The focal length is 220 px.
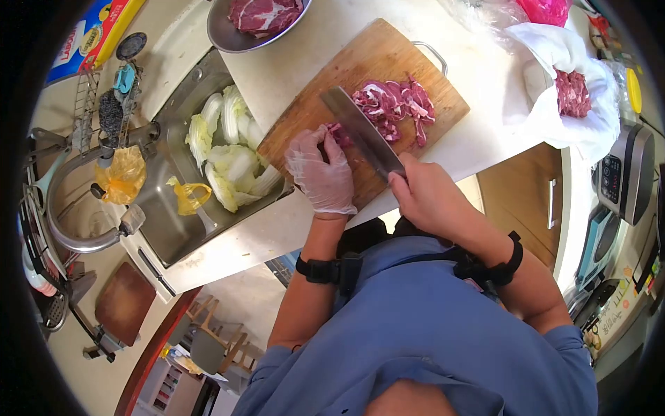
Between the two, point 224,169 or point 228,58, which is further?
point 224,169

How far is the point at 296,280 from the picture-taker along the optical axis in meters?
0.32

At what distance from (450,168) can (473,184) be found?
104.7 cm

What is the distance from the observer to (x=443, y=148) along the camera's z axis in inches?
12.97

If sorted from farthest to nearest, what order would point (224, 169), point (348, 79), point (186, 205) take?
point (186, 205), point (224, 169), point (348, 79)

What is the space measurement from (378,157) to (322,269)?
0.19 metres

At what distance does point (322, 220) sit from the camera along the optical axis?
0.33m

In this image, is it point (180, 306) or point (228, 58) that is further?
point (180, 306)

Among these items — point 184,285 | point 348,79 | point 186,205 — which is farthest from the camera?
point 184,285

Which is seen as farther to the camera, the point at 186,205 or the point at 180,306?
the point at 180,306

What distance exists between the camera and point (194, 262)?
0.56 m

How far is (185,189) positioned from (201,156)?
100mm

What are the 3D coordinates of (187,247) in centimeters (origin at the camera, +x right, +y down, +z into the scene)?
(-59.4, 15.6, 72.1)

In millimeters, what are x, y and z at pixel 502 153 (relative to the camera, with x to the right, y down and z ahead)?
(323, -108, 309)

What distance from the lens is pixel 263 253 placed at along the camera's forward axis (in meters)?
0.48

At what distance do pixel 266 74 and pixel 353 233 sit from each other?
49.3 cm

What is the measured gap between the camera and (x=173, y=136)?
447 mm

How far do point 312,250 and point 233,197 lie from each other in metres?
0.31

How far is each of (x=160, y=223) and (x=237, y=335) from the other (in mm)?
2179

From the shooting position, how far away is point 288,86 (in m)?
0.33

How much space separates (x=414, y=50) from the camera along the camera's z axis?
0.847ft

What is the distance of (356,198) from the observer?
0.38 m

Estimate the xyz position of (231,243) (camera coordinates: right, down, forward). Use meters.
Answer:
(-0.252, 0.088, 0.491)
